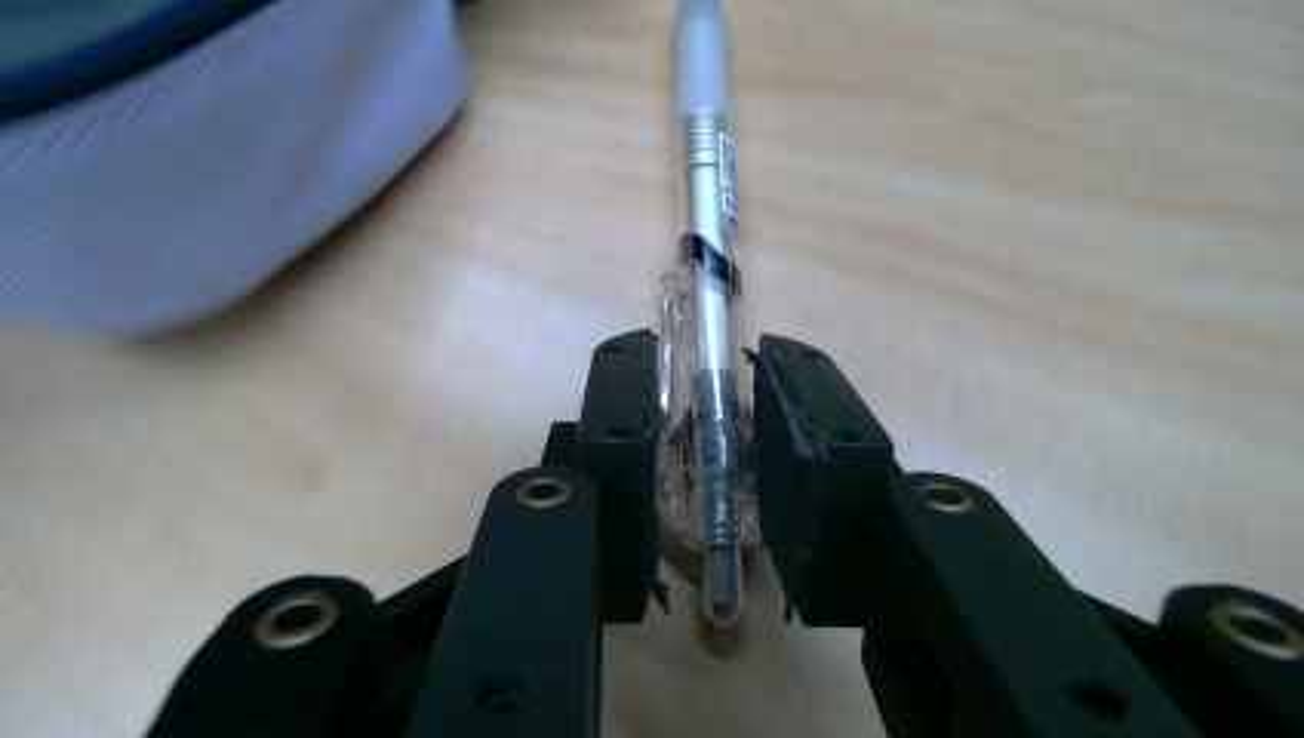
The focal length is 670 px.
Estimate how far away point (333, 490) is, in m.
0.108
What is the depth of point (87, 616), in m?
0.098
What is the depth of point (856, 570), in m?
0.075
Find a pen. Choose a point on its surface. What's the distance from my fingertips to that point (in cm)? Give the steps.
Where the fingertips would meet: pixel (703, 407), depth ≈ 11.2 cm
Pen: pixel (702, 468), depth ≈ 9.2 cm
Forward = object depth - fingertip depth = 9.2 - 11.2 = -2.0 cm
Right of the fingertips ≈ -0.2 cm
Down from the fingertips ≈ 0.7 cm
Distance = √(forward² + right² + down²) = √((-2.0)² + (-0.2)² + 0.7²) = 2.1 cm
